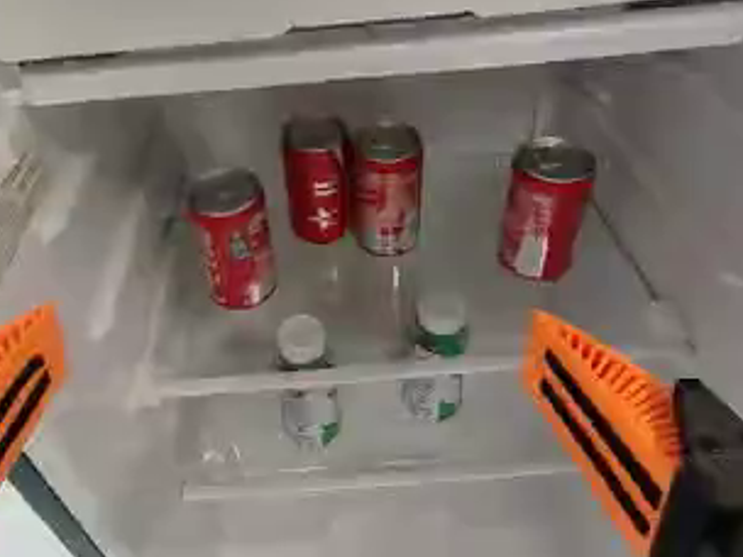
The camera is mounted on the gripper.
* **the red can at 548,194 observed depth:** 41.3 cm
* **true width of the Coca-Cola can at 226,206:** 4.9 cm
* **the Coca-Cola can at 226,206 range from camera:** 41.0 cm
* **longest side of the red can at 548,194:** 10.8 cm
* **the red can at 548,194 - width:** 5.4 cm
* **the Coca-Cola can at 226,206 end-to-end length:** 10.8 cm
